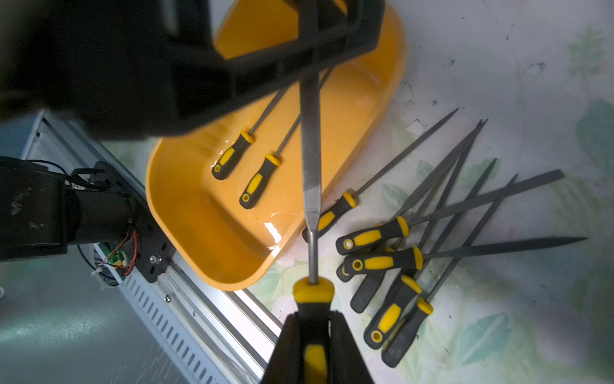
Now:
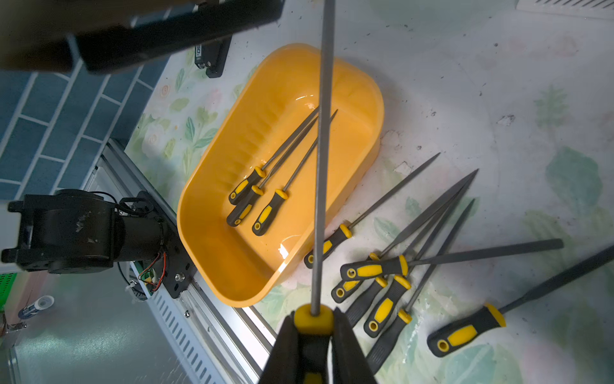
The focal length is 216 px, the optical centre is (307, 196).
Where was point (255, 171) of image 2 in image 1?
[241, 136]
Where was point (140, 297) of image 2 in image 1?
[110, 282]
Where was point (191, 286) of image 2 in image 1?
[170, 268]
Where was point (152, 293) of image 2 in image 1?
[123, 278]
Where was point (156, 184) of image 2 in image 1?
[118, 153]
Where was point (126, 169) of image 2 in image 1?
[78, 136]
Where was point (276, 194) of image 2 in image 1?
[267, 160]
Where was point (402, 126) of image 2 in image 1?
[414, 78]
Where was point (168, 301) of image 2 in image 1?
[144, 286]
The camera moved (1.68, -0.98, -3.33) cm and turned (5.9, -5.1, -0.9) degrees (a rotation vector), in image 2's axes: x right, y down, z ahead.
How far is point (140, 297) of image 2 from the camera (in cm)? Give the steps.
Same point in image 1: (110, 282)
Lens distortion: small, but non-square pixels can throw off triangulation
Depth ≈ 35.9 cm
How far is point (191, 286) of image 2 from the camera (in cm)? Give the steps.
Same point in image 1: (170, 268)
Lens distortion: small, but non-square pixels can throw off triangulation
Depth ≈ 31.8 cm
